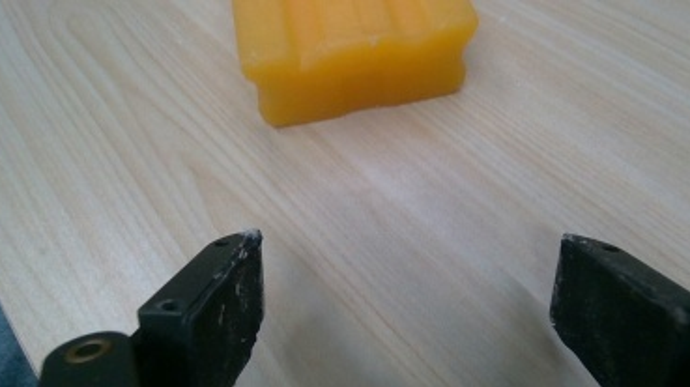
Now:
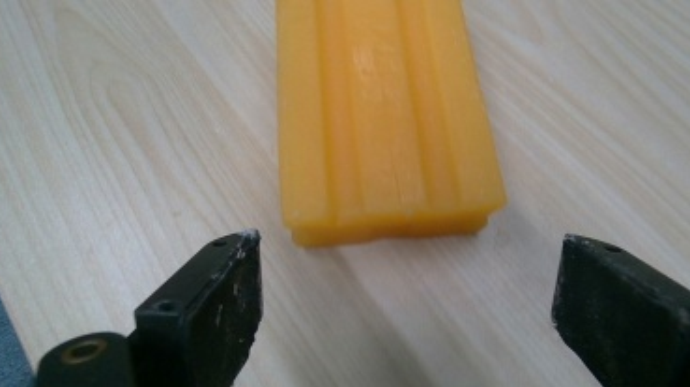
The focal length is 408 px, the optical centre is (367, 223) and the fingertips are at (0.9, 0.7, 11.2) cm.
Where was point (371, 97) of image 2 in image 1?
out of view
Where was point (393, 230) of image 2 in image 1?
[365, 86]
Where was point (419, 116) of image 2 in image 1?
out of view
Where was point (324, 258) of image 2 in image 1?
[298, 135]
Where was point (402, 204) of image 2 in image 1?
[365, 28]
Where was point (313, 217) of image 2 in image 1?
[272, 56]
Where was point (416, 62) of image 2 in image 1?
out of view
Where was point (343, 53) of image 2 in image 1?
out of view
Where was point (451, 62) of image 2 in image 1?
out of view
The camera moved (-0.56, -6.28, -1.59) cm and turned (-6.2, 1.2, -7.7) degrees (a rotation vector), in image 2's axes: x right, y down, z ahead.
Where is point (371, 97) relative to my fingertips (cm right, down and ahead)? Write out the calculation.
Match in image 1: out of view, so can't triangulate
Estimated depth ~ 14.5 cm
Right of the camera = (x - centre x) * depth / focal length = (371 - 367) * 14.5 / 408 = 0.1 cm
Down from the camera = (y - centre y) * depth / focal length = (97 - 223) * 14.5 / 408 = -4.5 cm
From the fingertips = (right, down, depth) - fingertips = (0.1, -4.5, 14.5) - (0.9, 0.7, 11.2) = (-0.8, -5.2, 3.3) cm
Between the fingers? no
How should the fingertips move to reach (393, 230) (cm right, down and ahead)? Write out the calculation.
Match in image 1: (365, 86)
Lens distortion: small
Corrected for the turn = (365, 86) rotated by (6.2, -1.2, 7.7) degrees = (378, 35)
Shift in y = 35 - 230 = -195 px
Pixels from centre = 35 - 223 = -188 px
Depth = (focal length * move down - pixels from centre * move ahead) / shift = (408 * (-6.28) - (-188) * (-1.59)) / (-195) = (-2562.24 - 298.92) / (-195) = -2861.16 / (-195) = 14.7 cm
Right of the camera = (x - centre x) * depth / focal length = (393 - 367) * 14.7 / 408 = 0.9 cm
Down from the camera = (y - centre y) * depth / focal length = (230 - 223) * 14.7 / 408 = 0.3 cm
From the fingertips = (right, down, depth) - fingertips = (0.9, 0.3, 14.7) - (0.9, 0.7, 11.2) = (0.0, -0.4, 3.5) cm
Between the fingers? no
